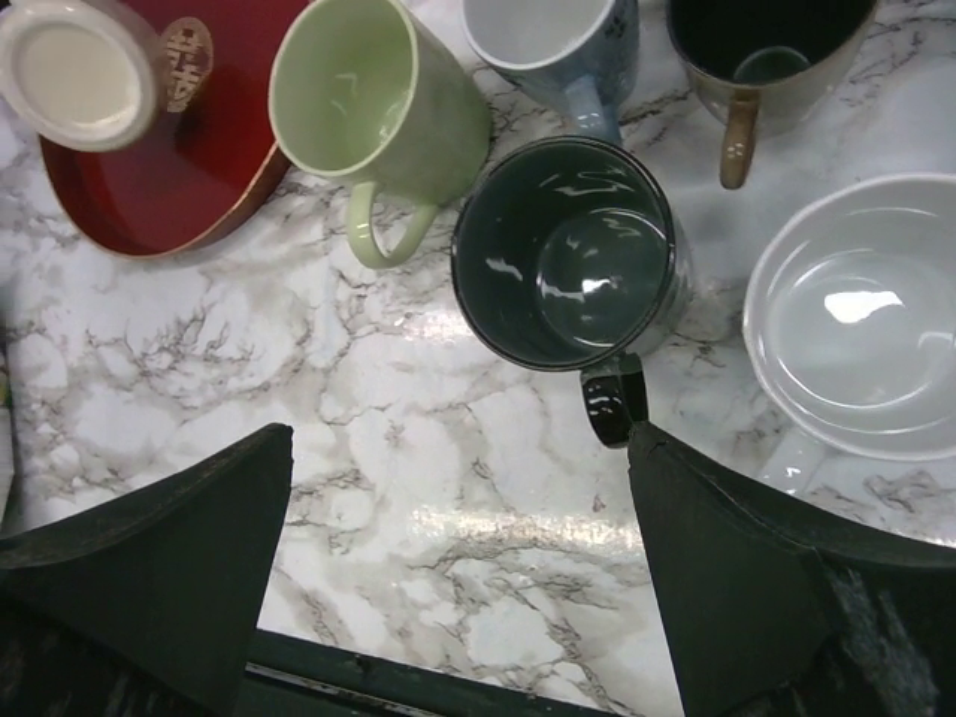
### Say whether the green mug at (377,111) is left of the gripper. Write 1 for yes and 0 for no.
1

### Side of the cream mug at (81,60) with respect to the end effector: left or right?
Left.

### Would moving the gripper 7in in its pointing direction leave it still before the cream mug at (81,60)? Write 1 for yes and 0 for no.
1

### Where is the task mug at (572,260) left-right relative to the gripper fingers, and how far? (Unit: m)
Right by 0.054m.

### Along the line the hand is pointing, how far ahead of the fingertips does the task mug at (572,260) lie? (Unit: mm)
Roughly 155mm.

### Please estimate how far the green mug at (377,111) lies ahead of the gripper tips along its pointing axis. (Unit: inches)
Roughly 10.0in.

